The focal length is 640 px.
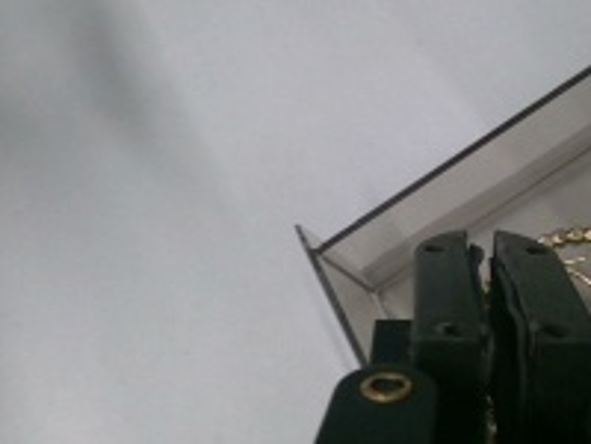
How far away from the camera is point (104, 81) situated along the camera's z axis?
0.740 ft

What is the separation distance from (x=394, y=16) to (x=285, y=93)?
3.8 cm

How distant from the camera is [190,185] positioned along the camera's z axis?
0.19m

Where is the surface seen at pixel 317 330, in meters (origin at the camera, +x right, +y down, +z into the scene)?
(0.006, 0.026, 0.153)

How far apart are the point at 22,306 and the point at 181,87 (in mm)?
79

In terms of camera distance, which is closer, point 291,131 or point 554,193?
point 554,193

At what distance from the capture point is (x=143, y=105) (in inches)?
8.37

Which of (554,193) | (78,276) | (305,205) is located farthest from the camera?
(78,276)

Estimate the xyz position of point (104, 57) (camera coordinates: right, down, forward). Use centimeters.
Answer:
(-6.2, -5.5, 23.0)

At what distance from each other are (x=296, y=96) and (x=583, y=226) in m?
0.09

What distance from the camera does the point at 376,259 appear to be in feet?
0.50

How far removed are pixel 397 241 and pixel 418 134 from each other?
29 mm

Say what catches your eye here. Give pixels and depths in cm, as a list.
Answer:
- open bottom drawer [438,217]: 14.9 cm

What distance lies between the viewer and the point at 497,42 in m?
0.16

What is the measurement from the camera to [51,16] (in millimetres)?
254

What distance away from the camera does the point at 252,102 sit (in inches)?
7.55

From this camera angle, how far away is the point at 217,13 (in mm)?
214

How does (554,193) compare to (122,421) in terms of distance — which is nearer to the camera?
(554,193)
